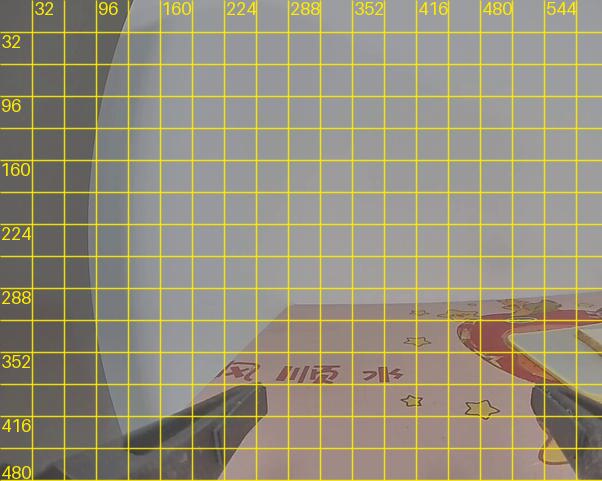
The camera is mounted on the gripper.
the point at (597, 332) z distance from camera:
23.7 centimetres
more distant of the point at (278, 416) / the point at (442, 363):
The point at (442, 363)
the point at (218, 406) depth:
8.7 centimetres
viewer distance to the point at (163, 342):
71.0 centimetres
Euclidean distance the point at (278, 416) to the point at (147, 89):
85.5 centimetres
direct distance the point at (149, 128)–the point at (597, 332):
102.7 centimetres
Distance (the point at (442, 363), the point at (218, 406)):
28.7 centimetres
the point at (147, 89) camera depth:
72.6 centimetres
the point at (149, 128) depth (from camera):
71.9 centimetres
